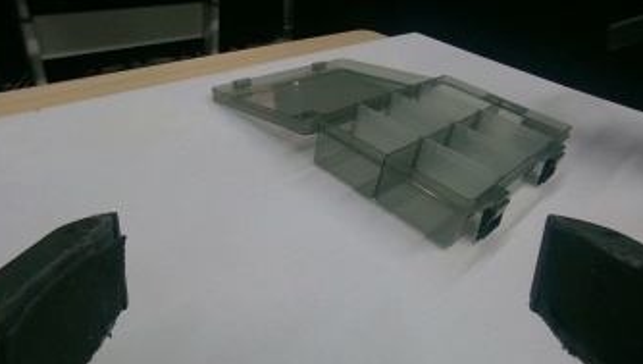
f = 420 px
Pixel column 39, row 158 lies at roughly 11.4 in from the camera.
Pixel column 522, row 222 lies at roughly 12.8 in from the camera.
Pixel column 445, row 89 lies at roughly 17.6 in from the camera.
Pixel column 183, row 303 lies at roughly 8.4 in from the camera.
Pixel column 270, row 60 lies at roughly 21.4 in from the camera.
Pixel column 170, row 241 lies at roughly 9.7 in from the camera.
